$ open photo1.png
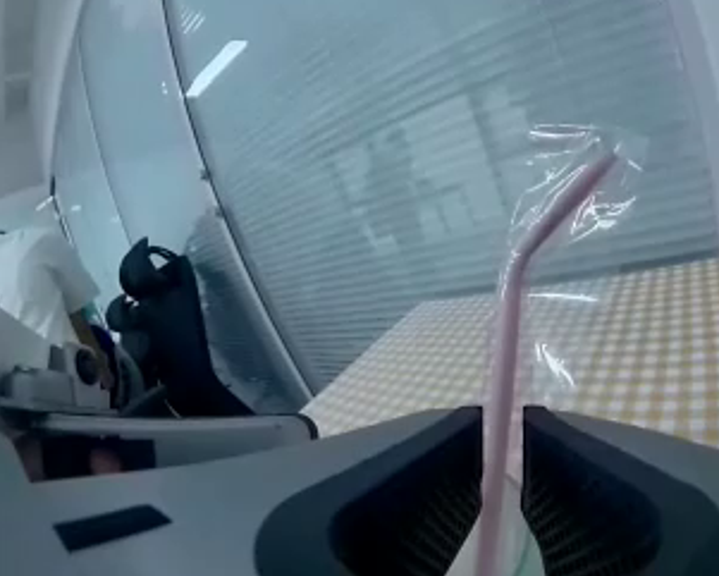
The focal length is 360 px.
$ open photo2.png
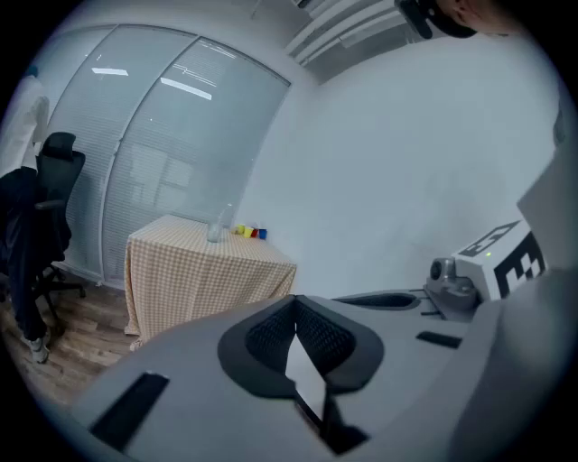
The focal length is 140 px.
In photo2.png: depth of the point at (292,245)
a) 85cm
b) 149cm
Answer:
a
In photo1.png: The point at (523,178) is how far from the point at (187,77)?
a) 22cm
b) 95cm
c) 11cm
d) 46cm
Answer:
b
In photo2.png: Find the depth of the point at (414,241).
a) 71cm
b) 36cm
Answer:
b
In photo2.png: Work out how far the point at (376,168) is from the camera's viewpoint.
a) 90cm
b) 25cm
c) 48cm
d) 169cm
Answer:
c
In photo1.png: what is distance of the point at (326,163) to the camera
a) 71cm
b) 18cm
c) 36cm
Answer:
a
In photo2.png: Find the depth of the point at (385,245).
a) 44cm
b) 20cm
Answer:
a
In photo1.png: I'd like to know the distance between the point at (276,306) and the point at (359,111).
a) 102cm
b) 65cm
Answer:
b
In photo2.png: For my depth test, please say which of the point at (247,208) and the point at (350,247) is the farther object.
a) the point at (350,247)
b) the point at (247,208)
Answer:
b
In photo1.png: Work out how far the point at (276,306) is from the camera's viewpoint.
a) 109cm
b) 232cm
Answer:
a
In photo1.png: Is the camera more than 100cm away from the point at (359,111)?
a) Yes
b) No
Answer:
b
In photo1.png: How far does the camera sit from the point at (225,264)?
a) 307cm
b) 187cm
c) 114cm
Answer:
c
